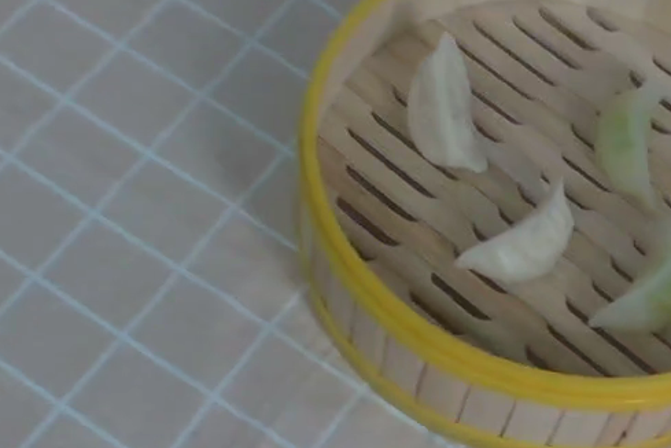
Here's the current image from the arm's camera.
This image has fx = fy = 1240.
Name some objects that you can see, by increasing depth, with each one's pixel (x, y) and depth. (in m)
white dumpling: [528, 250]; 0.500 m
white dumpling: [441, 127]; 0.525 m

